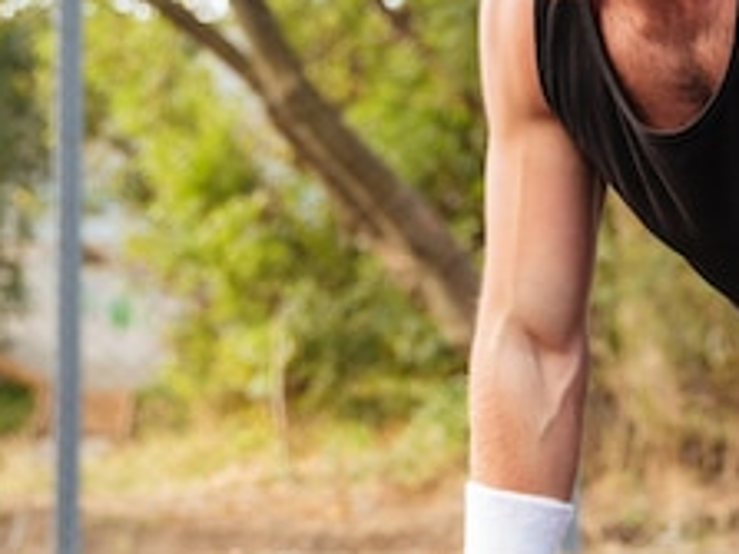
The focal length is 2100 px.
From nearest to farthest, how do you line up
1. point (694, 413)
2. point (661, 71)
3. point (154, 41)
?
point (661, 71) → point (694, 413) → point (154, 41)

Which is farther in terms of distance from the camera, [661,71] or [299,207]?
[299,207]

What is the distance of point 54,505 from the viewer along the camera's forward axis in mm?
5518

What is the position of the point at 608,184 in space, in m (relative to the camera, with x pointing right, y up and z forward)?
(0.25, 0.10, 2.17)

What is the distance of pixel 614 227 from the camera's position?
6199mm

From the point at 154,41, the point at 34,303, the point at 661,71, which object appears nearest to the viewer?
the point at 661,71

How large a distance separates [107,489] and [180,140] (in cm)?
242

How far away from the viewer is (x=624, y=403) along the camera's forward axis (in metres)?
6.27

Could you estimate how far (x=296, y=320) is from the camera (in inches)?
310

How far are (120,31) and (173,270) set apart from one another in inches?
59.2

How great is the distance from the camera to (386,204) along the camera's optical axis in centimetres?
689

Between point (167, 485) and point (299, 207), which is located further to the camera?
point (299, 207)

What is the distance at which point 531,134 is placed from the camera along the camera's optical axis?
2122 mm

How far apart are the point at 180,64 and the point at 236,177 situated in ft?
2.83

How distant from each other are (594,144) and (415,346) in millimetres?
5402

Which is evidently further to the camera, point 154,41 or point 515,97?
point 154,41

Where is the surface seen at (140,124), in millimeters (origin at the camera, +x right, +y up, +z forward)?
(-864, 582, 8127)

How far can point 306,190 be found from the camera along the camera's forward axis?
814 centimetres

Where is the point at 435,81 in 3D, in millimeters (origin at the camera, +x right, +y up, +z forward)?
(224, 664, 7152)

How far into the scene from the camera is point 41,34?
7512 mm

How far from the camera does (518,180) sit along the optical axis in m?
2.13

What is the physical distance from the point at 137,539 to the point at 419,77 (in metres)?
1.98

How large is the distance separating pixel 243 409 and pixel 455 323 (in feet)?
4.19
